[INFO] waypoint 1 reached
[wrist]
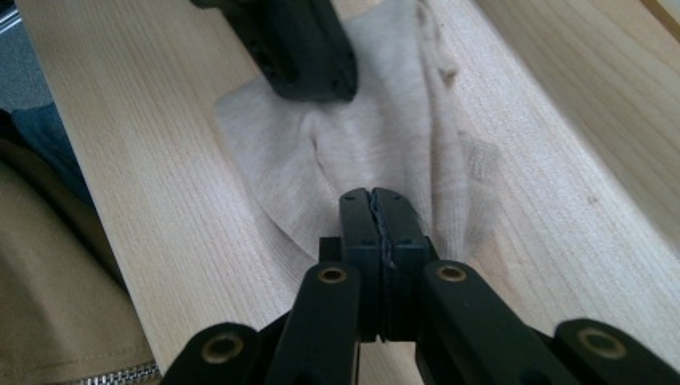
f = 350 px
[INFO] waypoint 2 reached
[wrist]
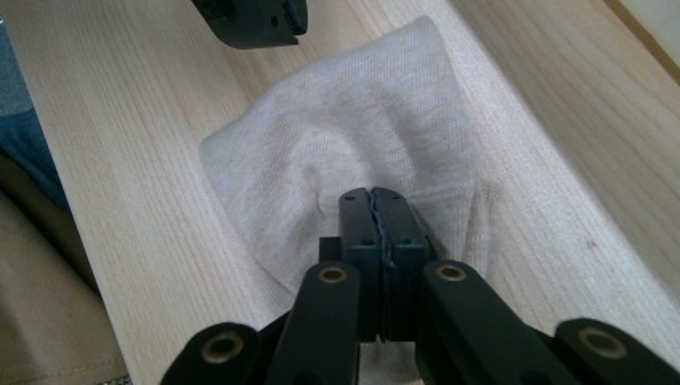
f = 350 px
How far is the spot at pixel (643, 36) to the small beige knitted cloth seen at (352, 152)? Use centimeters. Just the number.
10.9
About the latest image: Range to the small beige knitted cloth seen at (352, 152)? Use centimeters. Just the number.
10.0
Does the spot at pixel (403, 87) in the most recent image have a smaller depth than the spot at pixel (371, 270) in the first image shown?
Nope.
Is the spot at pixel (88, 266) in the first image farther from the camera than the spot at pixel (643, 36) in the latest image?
Yep.
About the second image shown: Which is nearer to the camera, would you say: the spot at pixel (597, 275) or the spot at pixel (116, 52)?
spot at pixel (597, 275)
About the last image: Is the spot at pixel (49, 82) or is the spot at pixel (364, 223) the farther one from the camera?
spot at pixel (49, 82)
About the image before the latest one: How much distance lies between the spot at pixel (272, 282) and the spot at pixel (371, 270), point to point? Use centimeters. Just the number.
6.8
